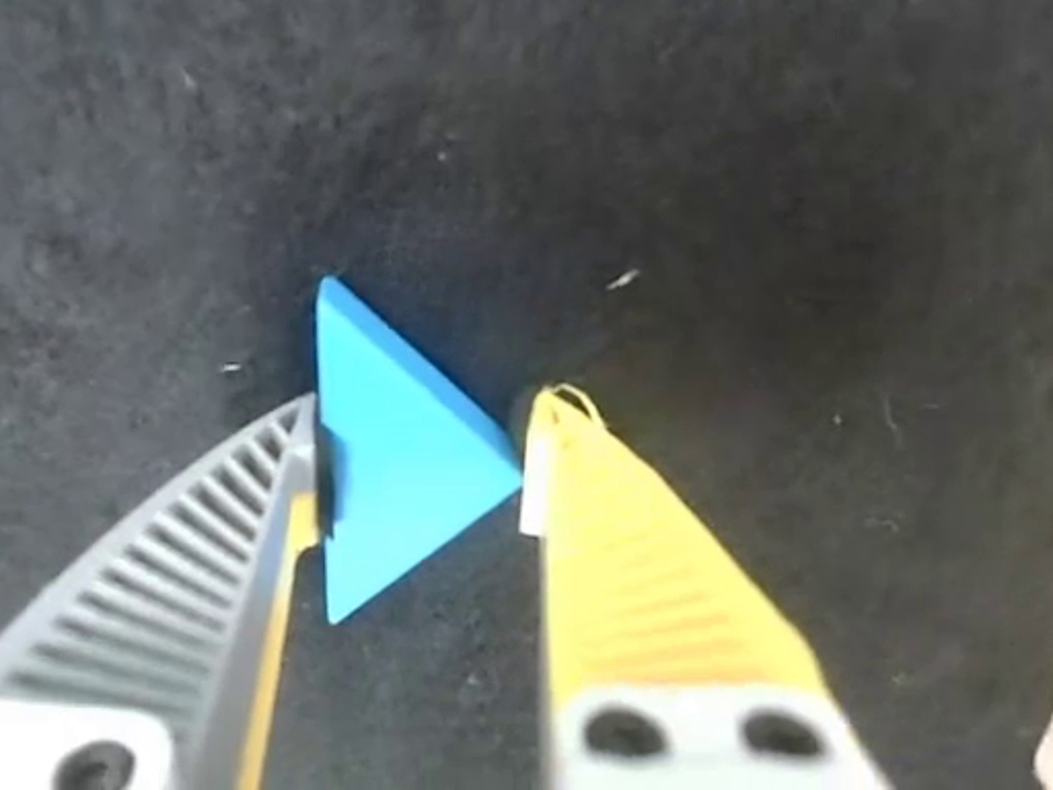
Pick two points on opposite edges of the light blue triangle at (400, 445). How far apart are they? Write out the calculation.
Physical size ≈ 2.1 cm
Edges: (327, 449), (510, 441)
Size in the image = √((510 − 327)² + (449 − 441)²) = 183 px
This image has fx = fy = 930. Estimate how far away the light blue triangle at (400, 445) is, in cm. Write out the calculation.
Distance = focal length × physical size / size in the image = 930 × 2.1 / 183 = 10.7 cm
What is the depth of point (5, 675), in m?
0.080
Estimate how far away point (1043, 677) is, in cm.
13.3
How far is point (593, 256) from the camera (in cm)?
10.1
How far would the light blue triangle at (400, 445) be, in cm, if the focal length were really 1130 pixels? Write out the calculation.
Distance = focal length × physical size / size in the image = 1130 × 2.1 / 183 = 13.0 cm
